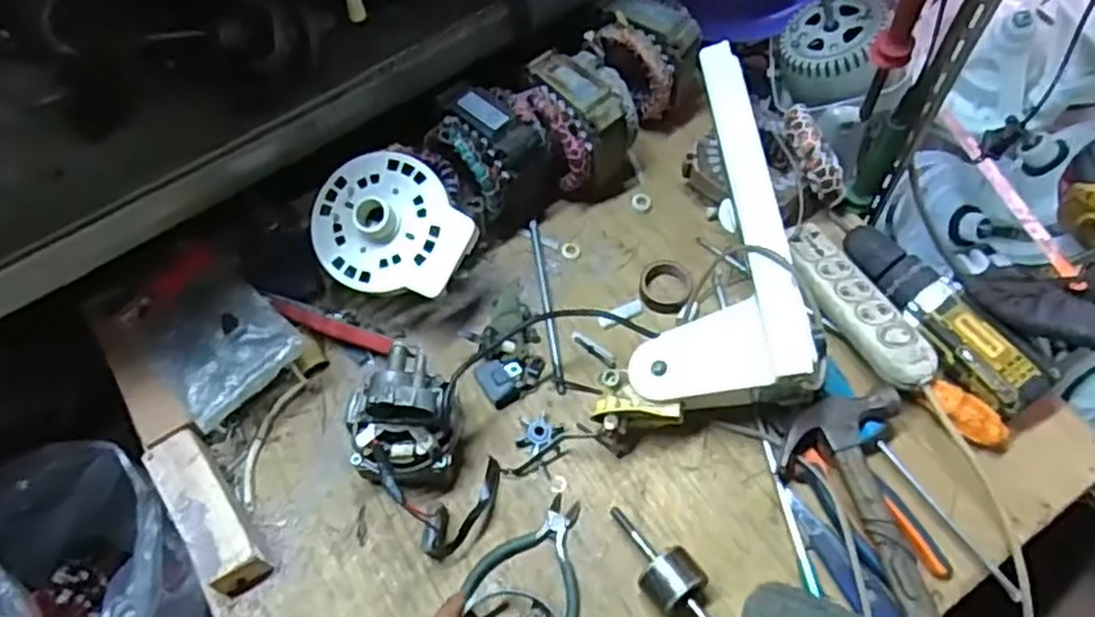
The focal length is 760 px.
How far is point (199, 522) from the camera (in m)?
0.556
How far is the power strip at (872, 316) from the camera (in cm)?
62.6
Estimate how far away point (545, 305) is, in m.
0.683
